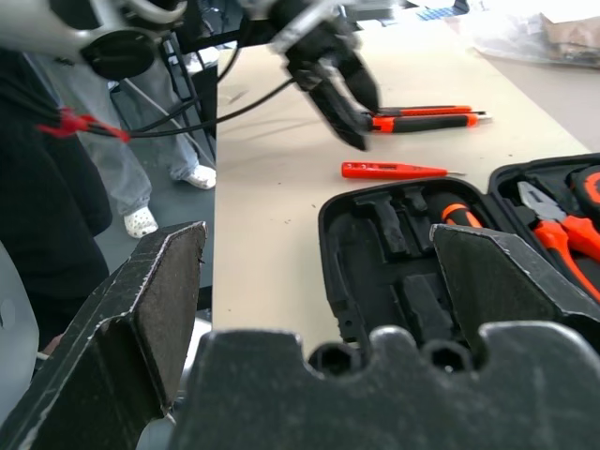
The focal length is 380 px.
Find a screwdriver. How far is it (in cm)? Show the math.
Position in the image: (352, 169)
Edges: (341, 169), (463, 173)
Span in pixels = √((463 - 341)² + (173 - 169)²) = 122 px
True span ≈ 11.8 cm
Depth = focal length · true span / span in pixels = 380 · 11.8 / 122 = 36.8 cm
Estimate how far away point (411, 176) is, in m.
0.36
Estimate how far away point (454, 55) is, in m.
0.54
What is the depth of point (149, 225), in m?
1.40
